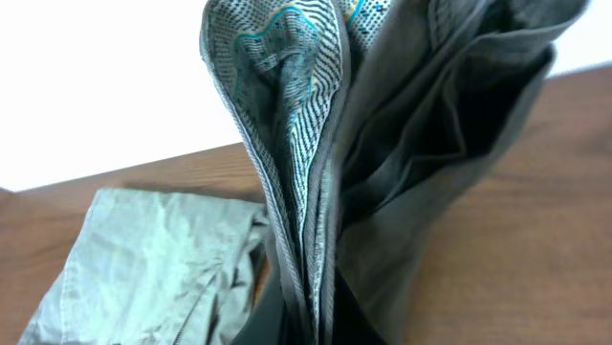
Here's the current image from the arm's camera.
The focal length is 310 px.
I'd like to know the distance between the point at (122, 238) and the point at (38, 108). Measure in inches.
8.4 in
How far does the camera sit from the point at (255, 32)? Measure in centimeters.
11.5 cm
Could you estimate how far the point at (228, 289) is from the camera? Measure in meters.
0.329 m
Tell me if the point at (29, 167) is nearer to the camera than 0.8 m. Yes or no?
yes
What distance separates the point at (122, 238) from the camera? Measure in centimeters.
40.1 cm
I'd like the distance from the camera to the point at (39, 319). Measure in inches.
14.7 in
